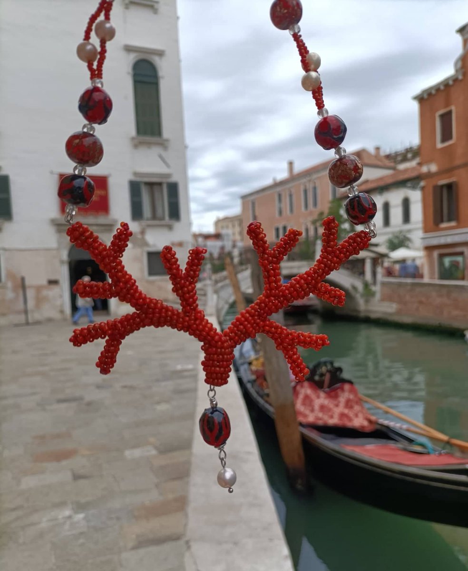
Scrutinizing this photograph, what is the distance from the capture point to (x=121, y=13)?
2160mm

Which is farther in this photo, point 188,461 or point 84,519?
point 188,461

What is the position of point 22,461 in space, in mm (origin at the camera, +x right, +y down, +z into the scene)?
(-1289, 1072, 2613)

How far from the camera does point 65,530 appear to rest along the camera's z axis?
194 cm

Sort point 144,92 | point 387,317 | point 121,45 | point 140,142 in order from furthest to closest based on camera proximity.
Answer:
point 387,317, point 140,142, point 144,92, point 121,45

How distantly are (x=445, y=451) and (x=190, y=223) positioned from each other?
20.4ft

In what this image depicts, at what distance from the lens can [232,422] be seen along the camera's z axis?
2.59 metres

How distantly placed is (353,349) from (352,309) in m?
3.23

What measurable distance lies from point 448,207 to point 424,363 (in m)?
3.85

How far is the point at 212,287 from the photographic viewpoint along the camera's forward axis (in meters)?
9.77

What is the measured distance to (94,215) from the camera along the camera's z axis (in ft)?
22.2

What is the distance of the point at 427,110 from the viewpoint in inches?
354

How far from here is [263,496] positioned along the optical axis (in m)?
1.81

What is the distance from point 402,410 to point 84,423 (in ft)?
13.1

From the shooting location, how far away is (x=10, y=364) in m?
5.28

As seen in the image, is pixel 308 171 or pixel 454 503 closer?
pixel 308 171

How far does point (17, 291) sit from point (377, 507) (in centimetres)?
750

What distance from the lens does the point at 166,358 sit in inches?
220

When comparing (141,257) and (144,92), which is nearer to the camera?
(144,92)

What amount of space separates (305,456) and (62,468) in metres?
1.77

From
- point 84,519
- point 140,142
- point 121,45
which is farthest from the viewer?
point 140,142

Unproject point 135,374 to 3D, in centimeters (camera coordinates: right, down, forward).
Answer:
(-109, 99, 473)

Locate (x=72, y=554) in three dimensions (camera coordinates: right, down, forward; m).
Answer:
(-0.67, 1.12, 1.78)
